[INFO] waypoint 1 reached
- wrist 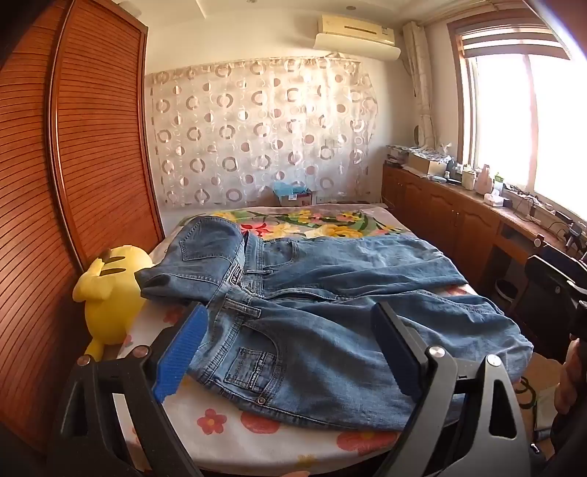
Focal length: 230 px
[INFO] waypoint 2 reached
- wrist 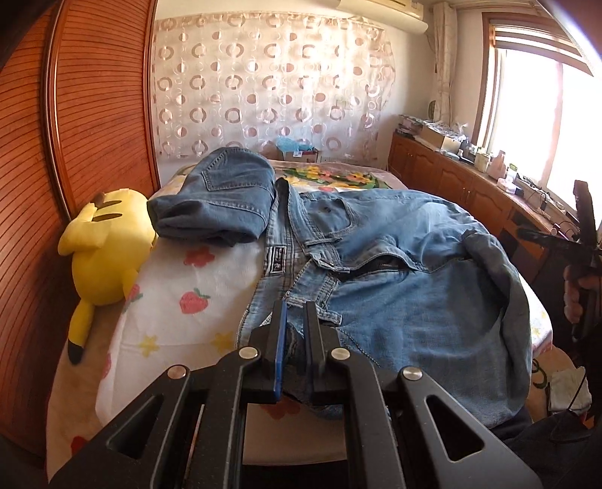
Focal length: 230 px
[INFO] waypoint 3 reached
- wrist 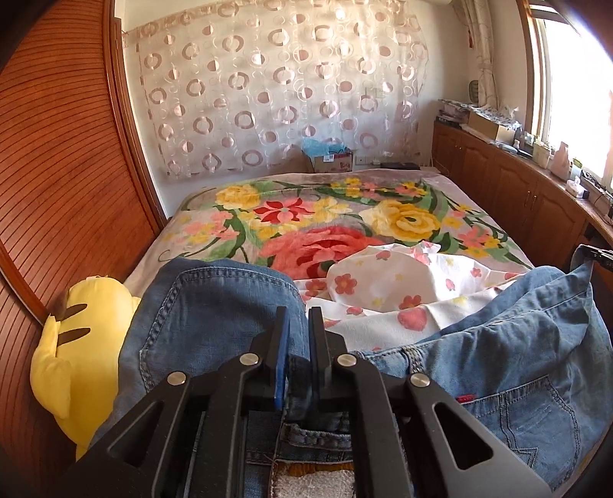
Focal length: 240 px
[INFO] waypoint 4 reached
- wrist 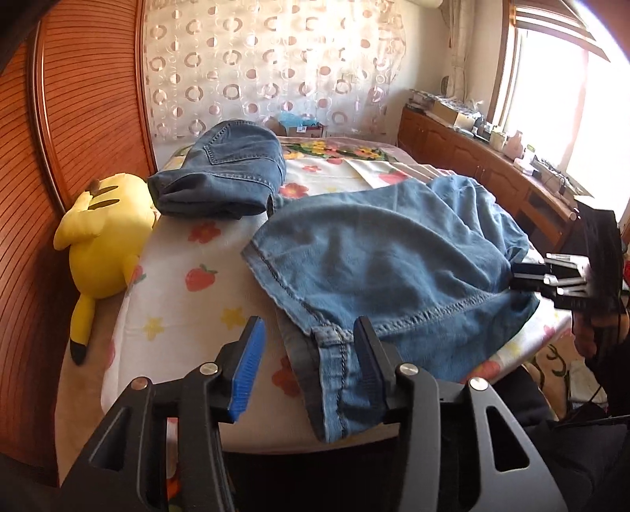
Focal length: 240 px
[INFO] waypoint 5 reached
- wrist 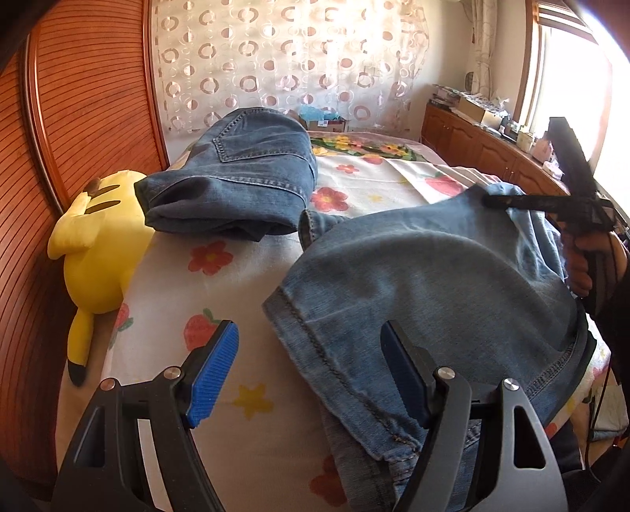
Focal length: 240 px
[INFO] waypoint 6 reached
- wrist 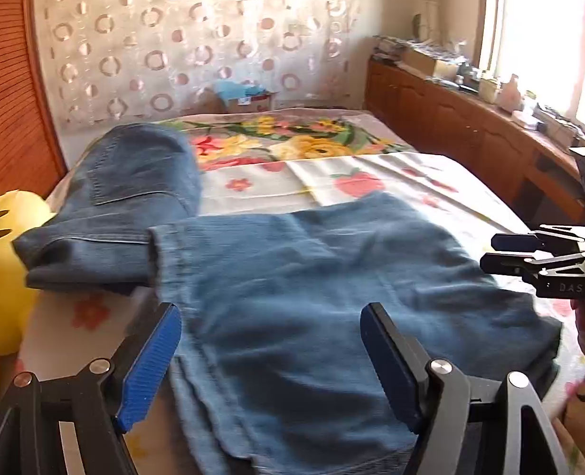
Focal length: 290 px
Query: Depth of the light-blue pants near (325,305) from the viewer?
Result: It's roughly 0.21 m from the lens.
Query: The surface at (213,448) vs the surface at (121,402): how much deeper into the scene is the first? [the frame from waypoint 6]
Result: Approximately 0.07 m.
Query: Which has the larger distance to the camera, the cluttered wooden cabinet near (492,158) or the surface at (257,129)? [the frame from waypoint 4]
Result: Probably the cluttered wooden cabinet near (492,158).
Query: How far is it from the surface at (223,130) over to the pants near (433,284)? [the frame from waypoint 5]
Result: Just about 0.33 m.
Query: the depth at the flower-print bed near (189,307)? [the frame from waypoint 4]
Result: About 0.21 m from the camera.
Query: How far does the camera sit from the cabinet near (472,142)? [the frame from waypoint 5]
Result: It's roughly 1.32 m from the lens.
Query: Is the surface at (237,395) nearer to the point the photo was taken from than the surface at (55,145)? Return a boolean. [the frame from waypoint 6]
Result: true
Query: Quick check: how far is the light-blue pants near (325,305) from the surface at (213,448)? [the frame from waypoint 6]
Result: Around 0.12 m, point to point.
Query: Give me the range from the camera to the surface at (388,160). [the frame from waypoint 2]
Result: Maybe 2.17 m.
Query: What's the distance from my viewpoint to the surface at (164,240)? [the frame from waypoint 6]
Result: About 0.21 m.
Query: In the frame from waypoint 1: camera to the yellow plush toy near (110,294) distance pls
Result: 0.45 m, roughly.
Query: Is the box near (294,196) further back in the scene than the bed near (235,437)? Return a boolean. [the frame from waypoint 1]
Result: true
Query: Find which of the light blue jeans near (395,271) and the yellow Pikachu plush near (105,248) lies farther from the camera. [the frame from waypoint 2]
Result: The yellow Pikachu plush sits farther back.
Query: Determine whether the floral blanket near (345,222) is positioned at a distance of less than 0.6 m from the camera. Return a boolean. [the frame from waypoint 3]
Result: false
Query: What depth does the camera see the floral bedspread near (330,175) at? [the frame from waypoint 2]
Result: 1.35 m or so.
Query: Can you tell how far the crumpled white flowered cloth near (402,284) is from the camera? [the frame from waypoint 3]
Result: Maybe 0.48 m.
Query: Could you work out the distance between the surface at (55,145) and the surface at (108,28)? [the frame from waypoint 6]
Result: About 1.05 m apart.
